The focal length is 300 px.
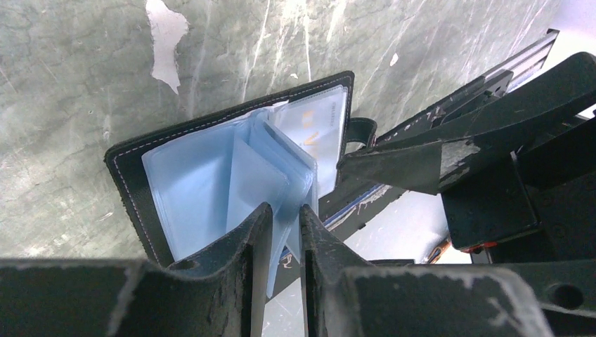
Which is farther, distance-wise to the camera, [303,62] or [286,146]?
[303,62]

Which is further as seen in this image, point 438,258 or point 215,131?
point 438,258

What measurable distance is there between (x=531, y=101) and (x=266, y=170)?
127mm

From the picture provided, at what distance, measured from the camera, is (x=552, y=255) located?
0.139 metres

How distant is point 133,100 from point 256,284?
0.303ft

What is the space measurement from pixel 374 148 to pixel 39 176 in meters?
0.150

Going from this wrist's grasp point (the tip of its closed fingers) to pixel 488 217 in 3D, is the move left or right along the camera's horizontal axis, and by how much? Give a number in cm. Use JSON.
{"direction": "right", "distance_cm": 10.9}

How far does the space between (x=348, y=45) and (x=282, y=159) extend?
0.333 feet

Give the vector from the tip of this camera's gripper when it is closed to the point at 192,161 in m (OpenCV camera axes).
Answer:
(-0.048, -0.022, 0.006)

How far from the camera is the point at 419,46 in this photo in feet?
0.836

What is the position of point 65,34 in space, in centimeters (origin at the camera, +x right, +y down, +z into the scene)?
(-8.0, -4.7, 10.3)

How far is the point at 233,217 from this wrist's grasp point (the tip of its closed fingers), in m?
0.045

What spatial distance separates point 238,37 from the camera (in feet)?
0.476

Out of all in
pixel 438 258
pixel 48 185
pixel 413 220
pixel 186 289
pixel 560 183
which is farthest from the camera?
pixel 438 258

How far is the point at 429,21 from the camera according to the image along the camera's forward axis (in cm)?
24.5

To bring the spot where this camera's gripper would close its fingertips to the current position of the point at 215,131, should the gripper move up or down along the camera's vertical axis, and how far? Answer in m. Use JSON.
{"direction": "up", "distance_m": 0.037}

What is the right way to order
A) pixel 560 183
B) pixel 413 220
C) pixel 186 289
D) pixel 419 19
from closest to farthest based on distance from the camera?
pixel 186 289, pixel 560 183, pixel 419 19, pixel 413 220

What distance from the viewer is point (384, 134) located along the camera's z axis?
0.292m

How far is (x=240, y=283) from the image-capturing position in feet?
0.236

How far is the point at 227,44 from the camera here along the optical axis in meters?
0.143

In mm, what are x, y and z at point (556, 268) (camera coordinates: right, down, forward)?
(93, 35, 108)

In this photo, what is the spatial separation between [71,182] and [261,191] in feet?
0.270

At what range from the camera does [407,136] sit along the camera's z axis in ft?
1.060

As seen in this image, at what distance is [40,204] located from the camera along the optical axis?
0.407ft

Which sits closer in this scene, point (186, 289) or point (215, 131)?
point (186, 289)

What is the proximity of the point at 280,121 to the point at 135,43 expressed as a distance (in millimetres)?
86

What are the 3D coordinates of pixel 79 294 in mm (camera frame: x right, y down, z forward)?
(-23, 13, 32)
